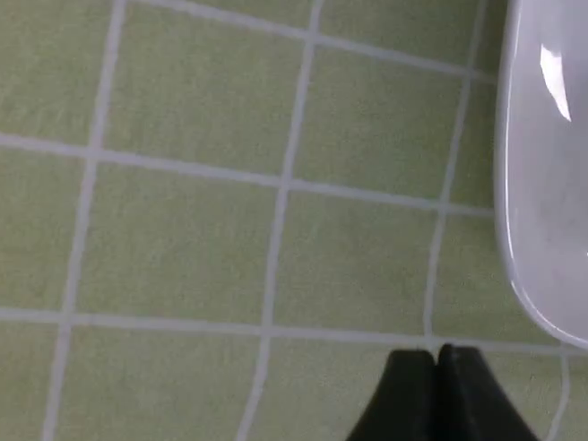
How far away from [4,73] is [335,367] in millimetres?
110

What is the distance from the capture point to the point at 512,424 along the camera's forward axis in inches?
3.56

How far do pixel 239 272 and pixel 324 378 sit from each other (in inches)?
1.49

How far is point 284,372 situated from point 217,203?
0.049 metres

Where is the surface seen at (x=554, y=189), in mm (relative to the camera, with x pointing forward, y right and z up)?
(230, 76, 9)

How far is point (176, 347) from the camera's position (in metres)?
0.210

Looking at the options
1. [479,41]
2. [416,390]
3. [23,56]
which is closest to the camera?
[416,390]

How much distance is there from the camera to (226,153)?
207 millimetres

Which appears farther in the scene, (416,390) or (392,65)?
(392,65)

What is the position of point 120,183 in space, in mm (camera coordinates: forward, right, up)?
(202, -41, 9)

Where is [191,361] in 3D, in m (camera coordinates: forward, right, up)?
(0.212, -0.026, -0.036)

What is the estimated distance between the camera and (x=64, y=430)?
0.675 feet

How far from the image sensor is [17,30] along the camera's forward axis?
0.192 m

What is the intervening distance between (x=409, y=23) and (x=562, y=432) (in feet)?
0.437

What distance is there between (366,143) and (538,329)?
7.9 cm

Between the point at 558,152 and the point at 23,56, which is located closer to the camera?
the point at 23,56

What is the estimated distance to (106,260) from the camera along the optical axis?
0.666 feet

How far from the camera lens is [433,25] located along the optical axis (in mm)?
218

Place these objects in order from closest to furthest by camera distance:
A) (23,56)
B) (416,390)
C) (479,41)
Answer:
(416,390)
(23,56)
(479,41)

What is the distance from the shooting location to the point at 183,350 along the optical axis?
0.691 ft

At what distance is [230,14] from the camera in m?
0.204

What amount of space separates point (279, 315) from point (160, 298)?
1.20 inches
